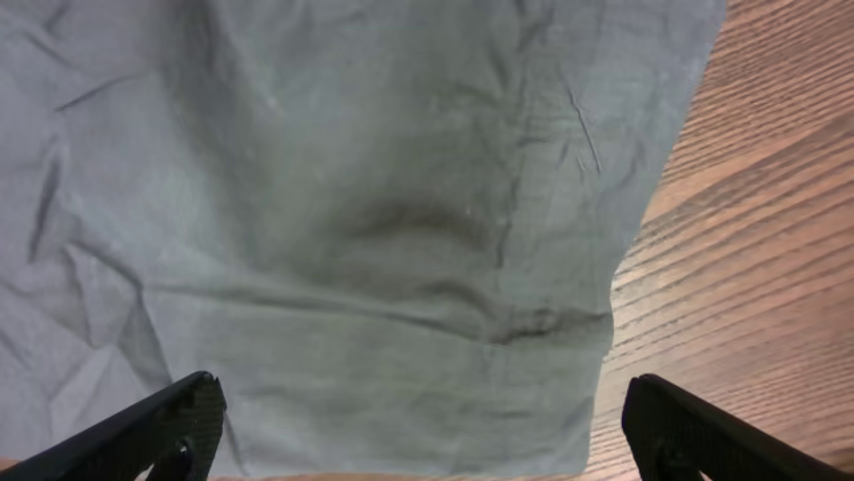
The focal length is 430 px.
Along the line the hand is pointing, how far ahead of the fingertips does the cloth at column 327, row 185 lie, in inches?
4.3 inches more.
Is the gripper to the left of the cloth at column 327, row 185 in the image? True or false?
false
